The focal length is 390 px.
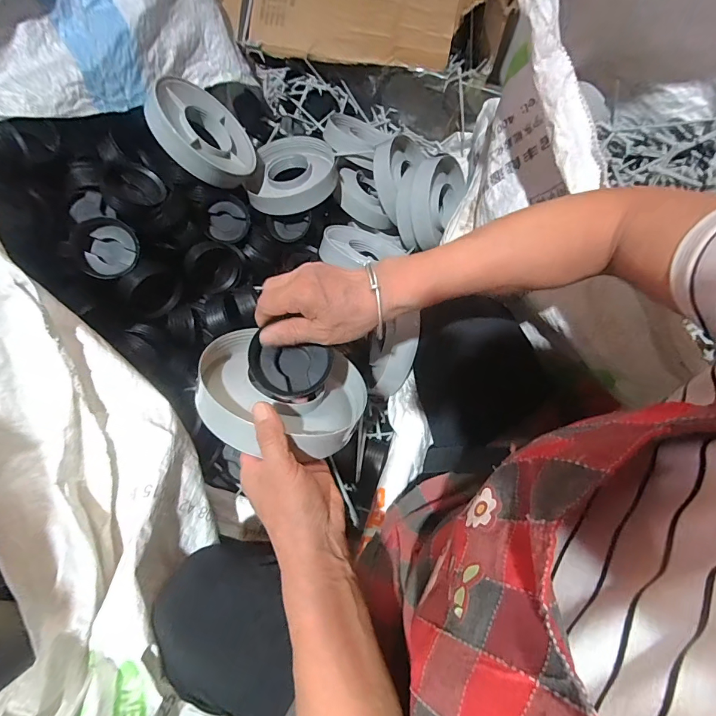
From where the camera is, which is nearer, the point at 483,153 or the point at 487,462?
the point at 487,462

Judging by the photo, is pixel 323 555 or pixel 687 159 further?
pixel 687 159

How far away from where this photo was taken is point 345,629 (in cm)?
26.1

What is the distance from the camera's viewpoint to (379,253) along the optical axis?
68.0 cm

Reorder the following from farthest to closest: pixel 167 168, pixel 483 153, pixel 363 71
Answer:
pixel 363 71 → pixel 483 153 → pixel 167 168

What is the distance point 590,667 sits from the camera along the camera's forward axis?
16.1cm

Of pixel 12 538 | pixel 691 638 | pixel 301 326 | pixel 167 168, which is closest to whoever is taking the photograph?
pixel 691 638

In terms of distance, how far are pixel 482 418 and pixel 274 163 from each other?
1.818ft

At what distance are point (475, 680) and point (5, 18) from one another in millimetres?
820

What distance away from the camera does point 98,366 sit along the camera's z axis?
42.9 centimetres

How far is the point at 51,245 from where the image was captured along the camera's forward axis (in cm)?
51.1

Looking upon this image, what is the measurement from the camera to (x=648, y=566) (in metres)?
0.176

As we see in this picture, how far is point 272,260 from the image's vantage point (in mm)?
664

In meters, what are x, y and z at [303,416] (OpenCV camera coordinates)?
(-0.049, 0.054, 0.354)

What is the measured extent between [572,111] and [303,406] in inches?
14.99

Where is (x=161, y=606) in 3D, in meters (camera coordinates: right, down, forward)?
(-0.170, 0.215, 0.330)

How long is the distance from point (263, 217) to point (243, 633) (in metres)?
0.587

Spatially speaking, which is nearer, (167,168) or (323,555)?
(323,555)

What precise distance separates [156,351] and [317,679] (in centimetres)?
41.5

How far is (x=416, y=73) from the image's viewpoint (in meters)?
0.803

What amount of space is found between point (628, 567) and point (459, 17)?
3.040 ft

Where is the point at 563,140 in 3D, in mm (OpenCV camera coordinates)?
(201, -212, 397)

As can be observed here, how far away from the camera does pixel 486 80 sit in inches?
30.62
